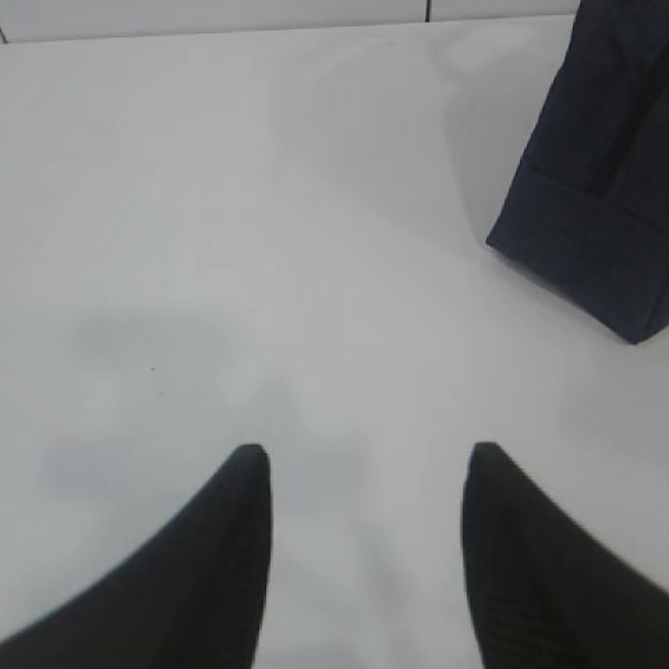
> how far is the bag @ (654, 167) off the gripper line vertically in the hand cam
Up: 13 mm.
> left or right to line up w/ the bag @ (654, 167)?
Right.
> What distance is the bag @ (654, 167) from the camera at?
Roughly 366 mm.
